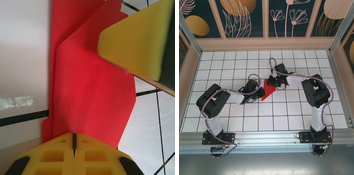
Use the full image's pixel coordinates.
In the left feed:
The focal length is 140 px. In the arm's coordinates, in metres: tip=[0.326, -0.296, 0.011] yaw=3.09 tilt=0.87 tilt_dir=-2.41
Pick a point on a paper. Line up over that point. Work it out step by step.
Paper: at (91, 91)
Going straight down, the gripper lands at: (69, 139)
Offset right in the image ~ 0.016 m
Offset up in the image ~ 0.034 m
Image right, in the arm's axes = (cos(yaw), sin(yaw)) = (cos(3.09), sin(3.09)) = (-0.999, 0.052)
Image up, in the arm's axes = (-sin(yaw), cos(yaw)) = (-0.052, -0.999)
Move = offset right * image right + offset up * image up = 0.016 * (-0.999, 0.052) + 0.034 * (-0.052, -0.999) = (-0.018, -0.033) m
New position = tip + move = (0.326, -0.296) + (-0.018, -0.033) = (0.308, -0.329) m
Length of the move = sqrt((-0.018)**2 + (-0.033)**2) = 0.038 m
Lined up before moving (within 0.02 m)? 0.038 >= 0.02, so no
